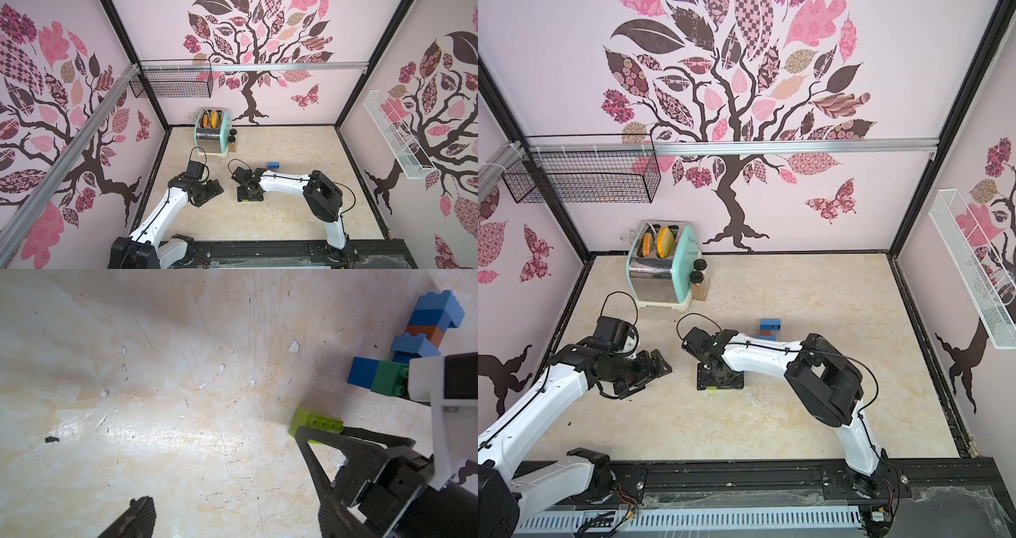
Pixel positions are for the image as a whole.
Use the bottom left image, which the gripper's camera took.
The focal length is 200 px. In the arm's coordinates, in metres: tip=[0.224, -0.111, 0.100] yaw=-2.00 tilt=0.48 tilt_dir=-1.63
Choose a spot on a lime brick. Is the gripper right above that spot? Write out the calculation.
Lime brick: pixel (316, 423)
Going straight down, the gripper lands at: (189, 429)
Error right in the image ≈ 0.135 m
Error up in the image ≈ -0.014 m (measured parallel to the ground, though from here the point appears above the landing spot)
Image right, in the arm's axes = (cos(yaw), sin(yaw)) = (cos(-2.00), sin(-2.00)) = (-0.416, -0.909)
Image up, in the arm's axes = (-sin(yaw), cos(yaw)) = (0.909, -0.416)
Move = error right × image right + error up × image up = 0.135 × (-0.416, -0.909) + (-0.014) × (0.909, -0.416) = (-0.069, -0.117) m
New position = tip + move = (0.224, -0.111) + (-0.069, -0.117) = (0.155, -0.228) m
Length of the move = √((-0.069)² + (-0.117)²) = 0.136 m
Lined up (within 0.02 m)? 0.136 ≥ 0.02, so no
